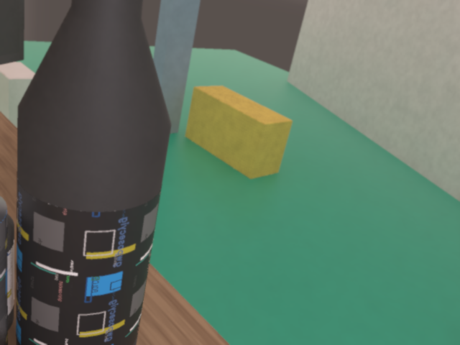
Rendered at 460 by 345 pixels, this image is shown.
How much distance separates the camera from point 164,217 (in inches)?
81.30

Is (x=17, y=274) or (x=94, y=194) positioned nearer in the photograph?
(x=94, y=194)

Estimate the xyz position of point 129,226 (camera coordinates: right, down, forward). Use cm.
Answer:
(-5.1, 2.8, 23.1)

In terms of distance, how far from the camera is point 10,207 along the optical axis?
0.461 metres

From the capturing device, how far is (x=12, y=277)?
1.030 feet

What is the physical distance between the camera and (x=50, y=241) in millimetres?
223

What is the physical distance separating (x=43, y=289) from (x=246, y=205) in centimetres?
210.4

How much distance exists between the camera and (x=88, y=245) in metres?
0.224

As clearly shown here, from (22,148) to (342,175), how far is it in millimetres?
2883

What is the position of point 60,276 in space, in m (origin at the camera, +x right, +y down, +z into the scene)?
(-0.087, 0.053, 0.231)

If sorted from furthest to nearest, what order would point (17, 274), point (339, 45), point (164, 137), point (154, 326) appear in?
1. point (339, 45)
2. point (154, 326)
3. point (17, 274)
4. point (164, 137)

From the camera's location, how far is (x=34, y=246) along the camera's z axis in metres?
0.228

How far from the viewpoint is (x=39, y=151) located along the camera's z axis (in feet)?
0.674

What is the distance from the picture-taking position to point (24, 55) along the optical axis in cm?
392.8

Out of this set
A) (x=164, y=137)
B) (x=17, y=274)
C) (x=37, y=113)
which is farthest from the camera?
(x=17, y=274)

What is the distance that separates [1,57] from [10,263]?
0.338 meters

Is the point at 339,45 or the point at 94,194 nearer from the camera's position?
the point at 94,194

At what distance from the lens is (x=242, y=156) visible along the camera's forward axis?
263.5cm

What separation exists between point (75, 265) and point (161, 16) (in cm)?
263.5

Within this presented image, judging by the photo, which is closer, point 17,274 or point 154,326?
point 17,274

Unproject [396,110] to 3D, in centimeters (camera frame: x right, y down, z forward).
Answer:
(131.2, -49.0, 354.8)

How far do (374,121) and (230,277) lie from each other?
8.172 feet

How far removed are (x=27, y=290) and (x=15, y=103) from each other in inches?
90.15
